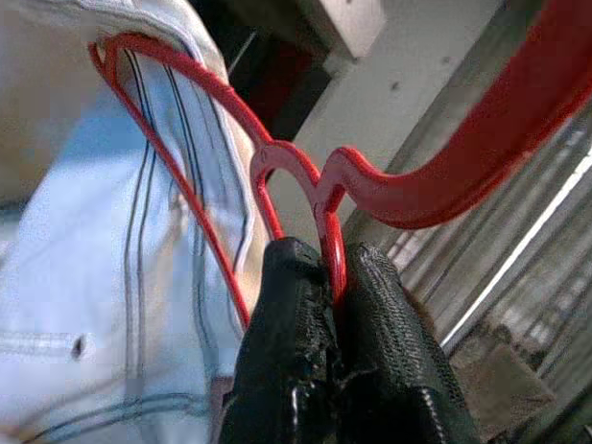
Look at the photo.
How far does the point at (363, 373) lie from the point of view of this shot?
Approx. 6.0 centimetres.

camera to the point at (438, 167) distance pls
Approx. 6.6 centimetres.

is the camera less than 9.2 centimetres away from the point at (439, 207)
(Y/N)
Y.

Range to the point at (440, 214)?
Approx. 6.4 centimetres.

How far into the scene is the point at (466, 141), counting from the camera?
Approx. 6.7 centimetres.

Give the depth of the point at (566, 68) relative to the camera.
Approx. 6.4 centimetres.

